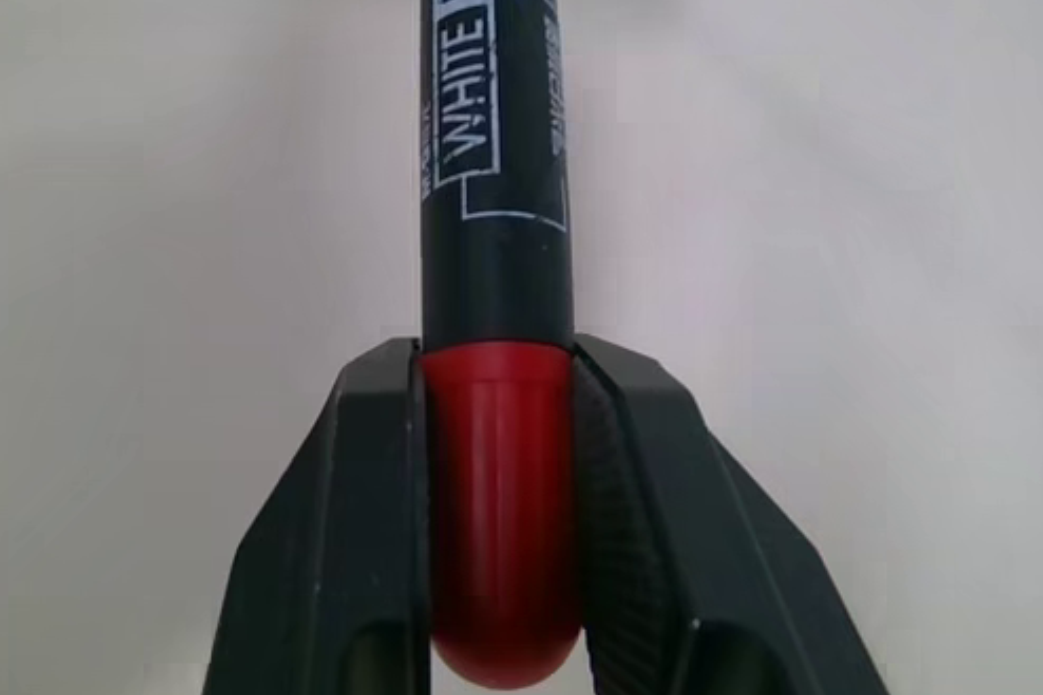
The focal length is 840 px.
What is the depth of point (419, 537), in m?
0.063
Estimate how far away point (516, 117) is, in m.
0.091
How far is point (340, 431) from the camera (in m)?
0.070
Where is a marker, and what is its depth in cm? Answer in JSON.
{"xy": [490, 153], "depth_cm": 8.9}
